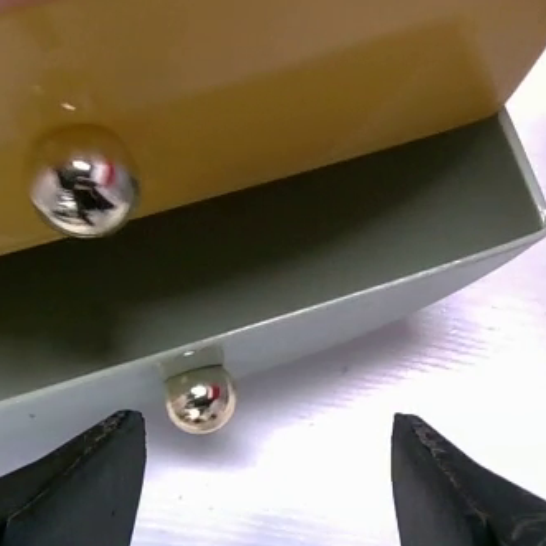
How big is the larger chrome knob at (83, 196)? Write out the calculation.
True size ~ 2.2 cm
Opposite edges: (83, 127), (83, 236)
Size in pixels = 236 - 127 = 109 px
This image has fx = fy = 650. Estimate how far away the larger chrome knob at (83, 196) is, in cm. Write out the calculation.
Distance from the camera = focal length * true size / size in pixels = 650 * 2.2 / 109 = 13.1 cm
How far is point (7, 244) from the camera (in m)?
0.161
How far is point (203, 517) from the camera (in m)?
0.254
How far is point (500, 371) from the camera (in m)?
0.260
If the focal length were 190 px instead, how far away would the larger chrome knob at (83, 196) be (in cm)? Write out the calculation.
Distance from the camera = focal length * true size / size in pixels = 190 * 2.2 / 109 = 3.8 cm
